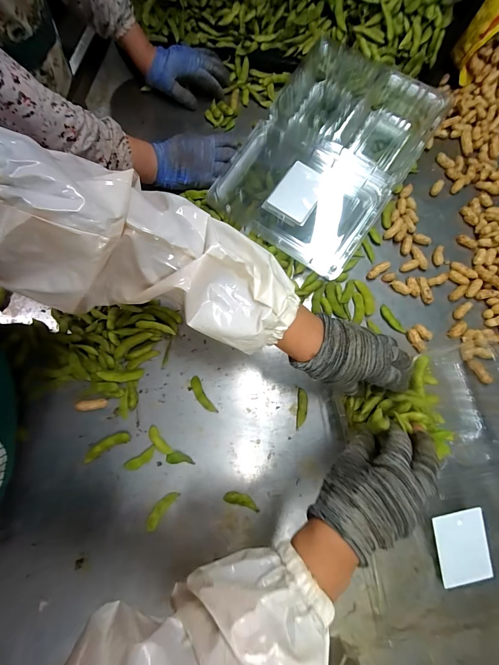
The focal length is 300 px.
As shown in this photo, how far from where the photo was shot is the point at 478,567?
1.243 ft

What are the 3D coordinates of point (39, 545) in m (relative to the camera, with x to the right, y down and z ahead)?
(-0.244, 0.244, 0.352)

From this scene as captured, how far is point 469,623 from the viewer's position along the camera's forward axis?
0.38m

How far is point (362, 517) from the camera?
0.874 ft

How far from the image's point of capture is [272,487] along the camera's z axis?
39.2cm

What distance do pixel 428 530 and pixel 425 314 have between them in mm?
277

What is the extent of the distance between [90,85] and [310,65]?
0.42 m

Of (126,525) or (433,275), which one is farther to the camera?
(433,275)

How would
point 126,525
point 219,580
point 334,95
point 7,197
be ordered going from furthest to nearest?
point 334,95 → point 126,525 → point 219,580 → point 7,197

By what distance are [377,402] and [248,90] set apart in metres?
0.58

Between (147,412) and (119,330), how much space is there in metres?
0.11

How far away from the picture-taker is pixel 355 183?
0.45m

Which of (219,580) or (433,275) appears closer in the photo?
(219,580)

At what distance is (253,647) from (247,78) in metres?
0.75

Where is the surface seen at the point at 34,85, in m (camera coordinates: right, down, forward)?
(-0.216, -0.249, 0.265)

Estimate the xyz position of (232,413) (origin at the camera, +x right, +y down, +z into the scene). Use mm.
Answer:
(-24, 103, 403)

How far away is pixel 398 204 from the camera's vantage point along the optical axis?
49.2cm

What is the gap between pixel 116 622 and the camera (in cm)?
25.1

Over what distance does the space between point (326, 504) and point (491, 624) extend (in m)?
0.28

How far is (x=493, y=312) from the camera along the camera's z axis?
458mm

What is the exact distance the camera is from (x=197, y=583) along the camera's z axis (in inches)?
9.88

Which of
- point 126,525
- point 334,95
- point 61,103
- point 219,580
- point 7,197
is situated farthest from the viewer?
point 334,95

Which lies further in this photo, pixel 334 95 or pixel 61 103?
pixel 334 95
